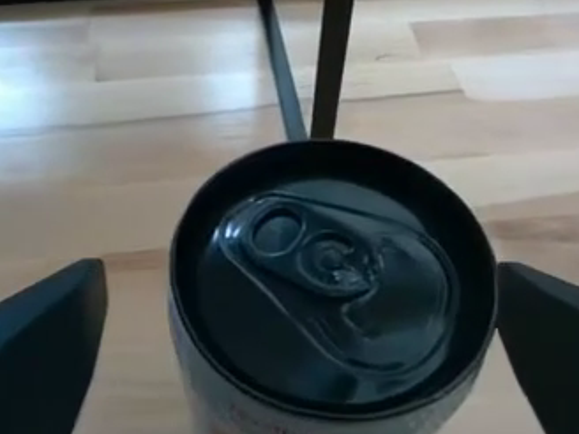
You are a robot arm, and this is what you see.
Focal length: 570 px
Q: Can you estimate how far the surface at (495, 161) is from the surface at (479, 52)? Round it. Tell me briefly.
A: 10 centimeters or so.
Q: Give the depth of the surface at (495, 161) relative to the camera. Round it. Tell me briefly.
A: It's 33 centimeters away.
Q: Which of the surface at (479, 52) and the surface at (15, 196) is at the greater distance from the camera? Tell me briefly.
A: Probably the surface at (479, 52).
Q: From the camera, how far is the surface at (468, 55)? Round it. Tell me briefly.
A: Maybe 39 centimeters.
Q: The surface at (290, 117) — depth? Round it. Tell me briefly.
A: Approximately 34 centimeters.
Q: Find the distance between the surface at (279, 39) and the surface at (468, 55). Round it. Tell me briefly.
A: Looks like 13 centimeters.
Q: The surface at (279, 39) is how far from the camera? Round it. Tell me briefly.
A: 39 centimeters, roughly.
